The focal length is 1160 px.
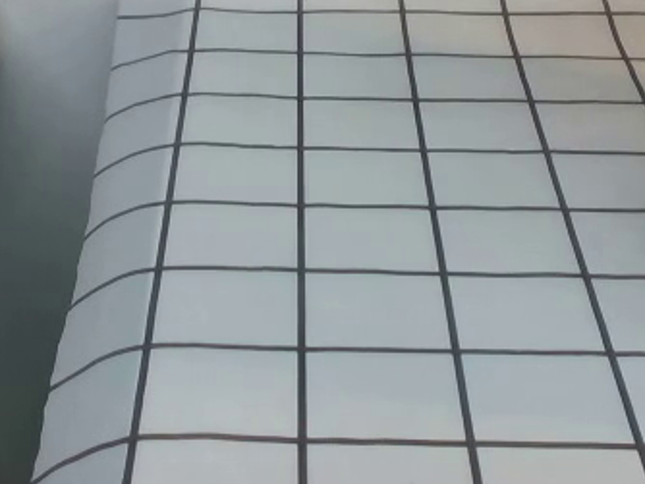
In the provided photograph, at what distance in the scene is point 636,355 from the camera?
37.1 centimetres

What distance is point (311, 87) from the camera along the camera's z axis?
1.663ft

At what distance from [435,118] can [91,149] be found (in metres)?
0.236

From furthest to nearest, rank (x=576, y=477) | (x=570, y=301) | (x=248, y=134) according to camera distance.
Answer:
(x=248, y=134), (x=570, y=301), (x=576, y=477)

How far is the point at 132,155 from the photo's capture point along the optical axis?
46.6cm

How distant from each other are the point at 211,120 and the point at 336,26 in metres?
0.103

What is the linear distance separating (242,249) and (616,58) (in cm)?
22.1

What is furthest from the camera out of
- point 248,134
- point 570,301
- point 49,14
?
point 49,14

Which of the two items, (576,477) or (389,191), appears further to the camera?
(389,191)

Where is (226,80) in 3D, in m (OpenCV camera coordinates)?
(-0.042, -0.070, 0.510)

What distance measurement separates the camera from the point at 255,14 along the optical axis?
1.845 ft

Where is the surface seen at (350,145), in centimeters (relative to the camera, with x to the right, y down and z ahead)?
(1.1, -3.9, 46.9)

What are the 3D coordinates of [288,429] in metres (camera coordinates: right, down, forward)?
(-0.010, 0.055, 0.341)

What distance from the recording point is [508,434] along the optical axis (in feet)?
1.120

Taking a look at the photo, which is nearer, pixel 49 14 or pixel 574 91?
pixel 574 91

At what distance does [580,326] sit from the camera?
0.381 metres

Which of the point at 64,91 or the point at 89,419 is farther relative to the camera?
the point at 64,91

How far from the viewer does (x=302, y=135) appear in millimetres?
474

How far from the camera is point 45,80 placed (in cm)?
62.2

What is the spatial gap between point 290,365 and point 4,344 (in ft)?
1.392

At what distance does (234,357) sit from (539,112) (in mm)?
197

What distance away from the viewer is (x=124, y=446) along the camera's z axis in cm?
33.5

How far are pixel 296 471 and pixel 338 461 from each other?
13 millimetres
